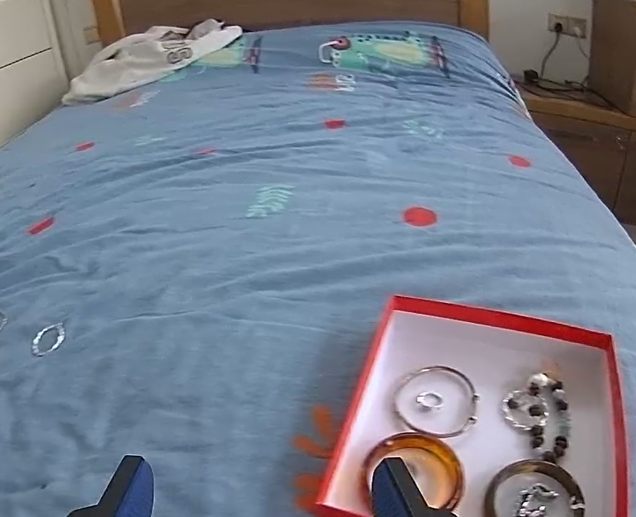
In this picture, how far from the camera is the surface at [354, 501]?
Its depth is about 288 millimetres.
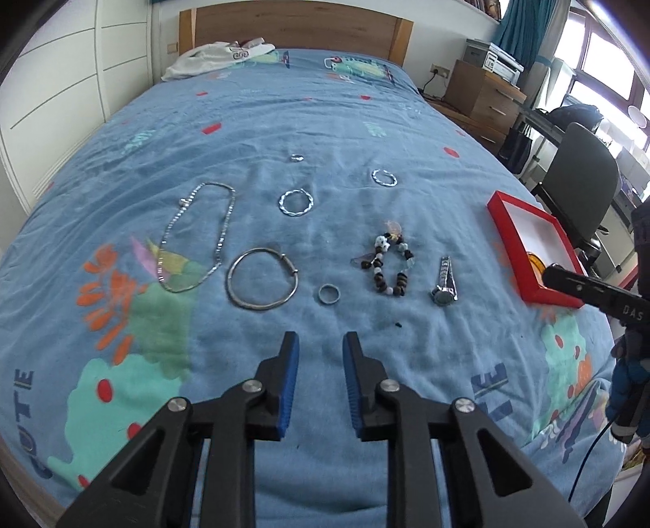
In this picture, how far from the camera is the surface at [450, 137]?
Its depth is about 595 millimetres.
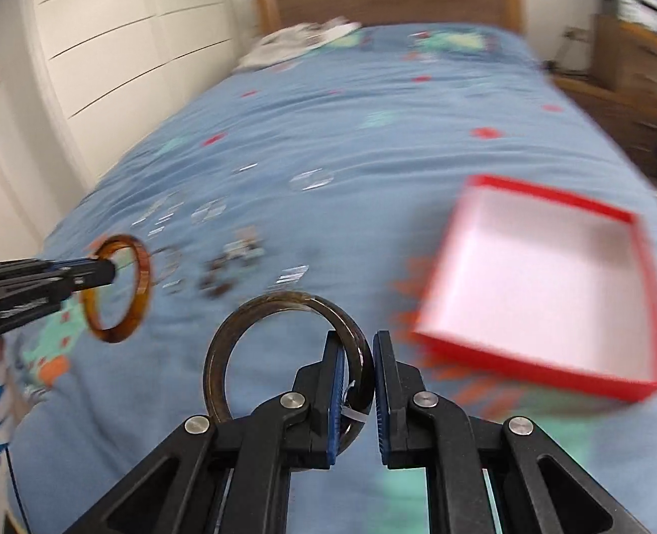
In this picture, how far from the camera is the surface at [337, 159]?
Its depth is about 433 millimetres.
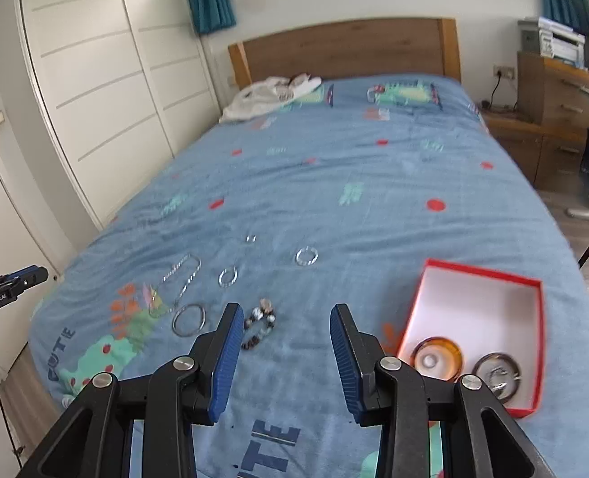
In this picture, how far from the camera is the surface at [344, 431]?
Its depth is about 269 millimetres.
